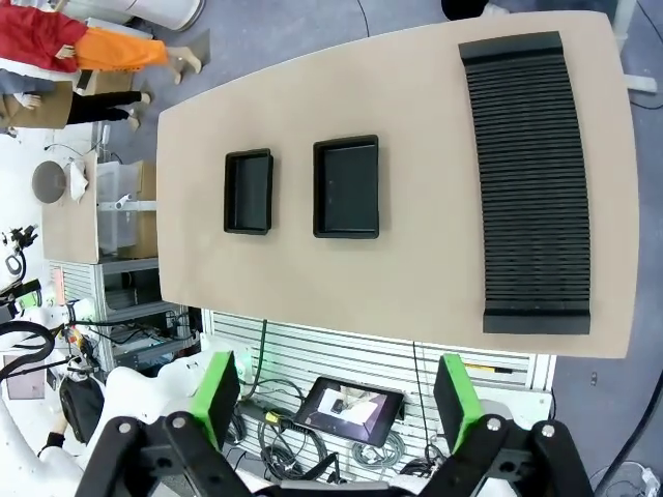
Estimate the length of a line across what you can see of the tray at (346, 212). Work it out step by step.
True size: about 12.5 cm
Opposite edges: (314, 187), (377, 187)
Size in pixels = 377 - 314 = 63 px
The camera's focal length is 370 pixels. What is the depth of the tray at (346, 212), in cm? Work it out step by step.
Depth = focal length * true size / size in pixels = 370 * 12.5 / 63 = 73.4 cm
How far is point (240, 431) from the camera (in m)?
1.139
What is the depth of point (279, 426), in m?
1.006
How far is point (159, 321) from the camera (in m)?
2.230
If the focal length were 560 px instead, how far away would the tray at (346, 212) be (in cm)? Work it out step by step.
Depth = focal length * true size / size in pixels = 560 * 12.5 / 63 = 111.1 cm
